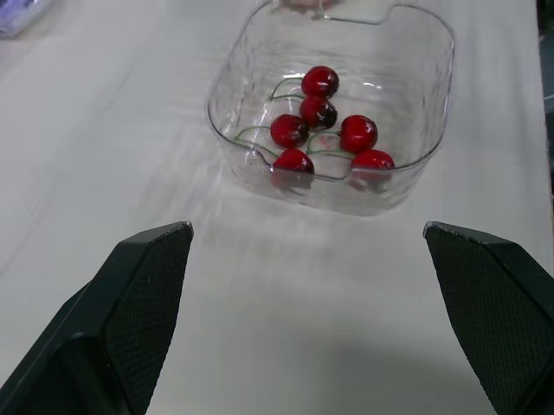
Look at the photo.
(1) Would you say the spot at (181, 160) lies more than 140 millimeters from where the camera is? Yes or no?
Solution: Yes
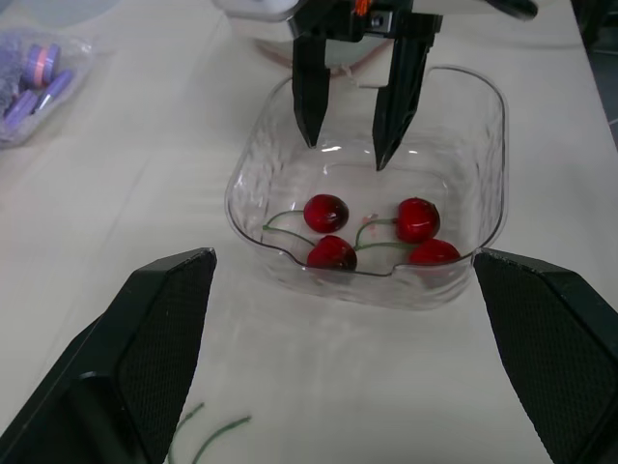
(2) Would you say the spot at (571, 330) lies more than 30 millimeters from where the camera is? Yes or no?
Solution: Yes
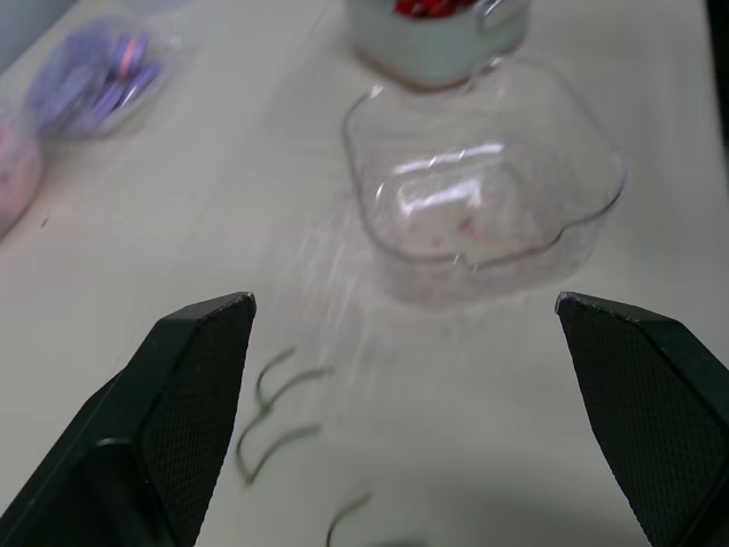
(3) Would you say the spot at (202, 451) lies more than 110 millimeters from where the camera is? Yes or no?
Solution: No
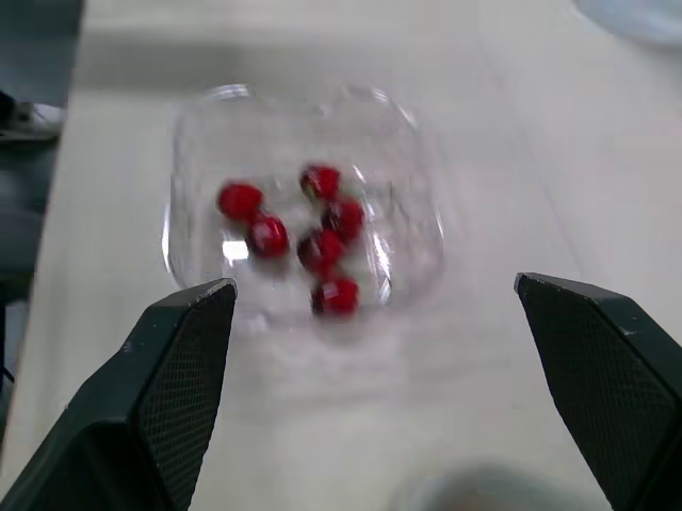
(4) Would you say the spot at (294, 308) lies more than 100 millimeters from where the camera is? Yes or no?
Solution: Yes
